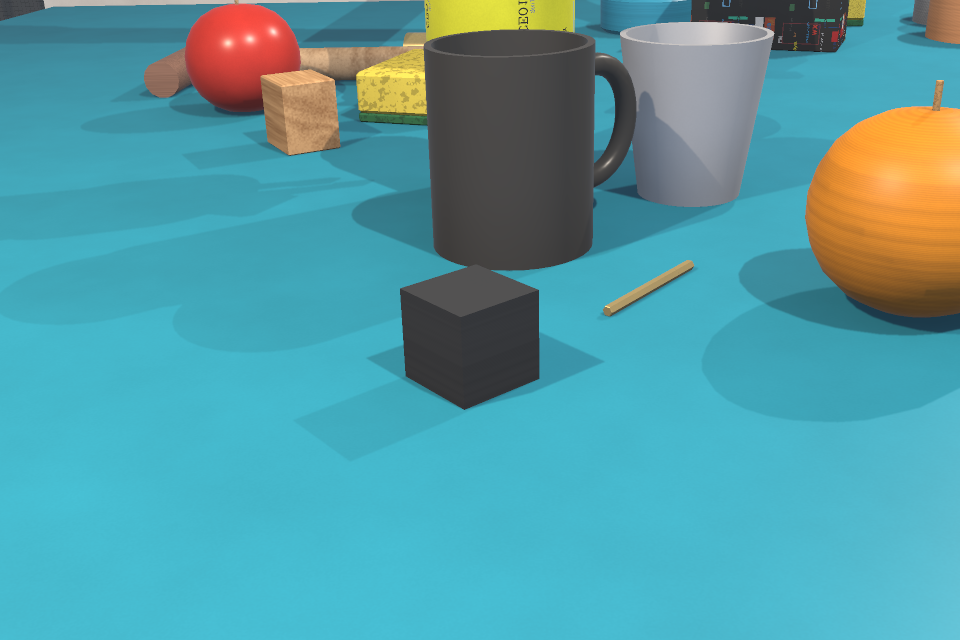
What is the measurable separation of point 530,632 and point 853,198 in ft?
0.658

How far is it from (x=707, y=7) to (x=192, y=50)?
1.467 feet

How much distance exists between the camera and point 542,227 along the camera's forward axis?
432 mm

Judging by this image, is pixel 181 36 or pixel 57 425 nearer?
pixel 57 425

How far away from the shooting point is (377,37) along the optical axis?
3.369ft

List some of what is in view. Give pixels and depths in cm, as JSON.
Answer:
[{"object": "cup", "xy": [694, 107], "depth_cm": 48.2}, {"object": "block", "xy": [300, 111], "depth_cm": 61.3}]

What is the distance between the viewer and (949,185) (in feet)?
1.112

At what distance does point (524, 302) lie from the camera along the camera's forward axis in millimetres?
331

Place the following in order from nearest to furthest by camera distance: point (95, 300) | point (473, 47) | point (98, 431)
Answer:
1. point (98, 431)
2. point (95, 300)
3. point (473, 47)

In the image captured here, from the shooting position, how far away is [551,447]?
30.6cm

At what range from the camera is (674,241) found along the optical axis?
0.464 m

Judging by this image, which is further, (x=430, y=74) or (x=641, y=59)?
(x=641, y=59)

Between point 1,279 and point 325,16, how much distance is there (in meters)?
0.801

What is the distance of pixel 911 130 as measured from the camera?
35.2 centimetres

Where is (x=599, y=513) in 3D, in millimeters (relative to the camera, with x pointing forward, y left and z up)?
(274, -31, -51)

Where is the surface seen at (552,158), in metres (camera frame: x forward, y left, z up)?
(0.422, -0.029, 0.065)

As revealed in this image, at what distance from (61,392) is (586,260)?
8.43 inches

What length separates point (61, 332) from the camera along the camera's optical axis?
15.46 inches
